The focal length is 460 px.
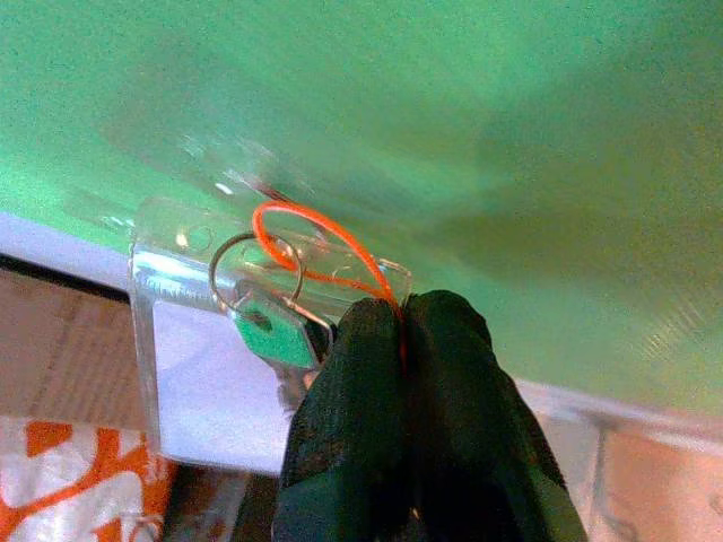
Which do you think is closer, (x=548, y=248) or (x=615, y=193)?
(x=615, y=193)

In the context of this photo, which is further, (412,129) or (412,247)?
(412,247)

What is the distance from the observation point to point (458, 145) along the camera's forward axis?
0.244 feet

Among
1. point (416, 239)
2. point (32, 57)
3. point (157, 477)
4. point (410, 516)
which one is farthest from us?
point (157, 477)

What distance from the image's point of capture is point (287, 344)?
11.6 centimetres

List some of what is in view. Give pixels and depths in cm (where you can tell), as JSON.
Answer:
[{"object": "clear plastic hook", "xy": [235, 176]}, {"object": "metal ring", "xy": [253, 277]}, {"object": "small green tag", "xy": [277, 337], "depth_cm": 11.6}]

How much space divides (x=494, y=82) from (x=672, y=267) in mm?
64

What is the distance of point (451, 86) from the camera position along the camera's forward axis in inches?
2.47

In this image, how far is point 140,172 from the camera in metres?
0.122

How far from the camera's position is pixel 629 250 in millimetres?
93

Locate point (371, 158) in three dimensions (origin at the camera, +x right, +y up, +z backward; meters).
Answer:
(0.002, 0.020, -0.085)

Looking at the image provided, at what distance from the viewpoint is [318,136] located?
82mm

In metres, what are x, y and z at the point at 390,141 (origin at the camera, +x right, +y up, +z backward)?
(0.005, 0.021, -0.078)

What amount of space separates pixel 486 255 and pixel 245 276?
6.0 cm

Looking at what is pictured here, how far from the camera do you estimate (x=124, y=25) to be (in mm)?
70

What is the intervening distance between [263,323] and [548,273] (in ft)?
0.237

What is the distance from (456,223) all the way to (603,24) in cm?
5.3

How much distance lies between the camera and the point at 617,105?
6.0cm
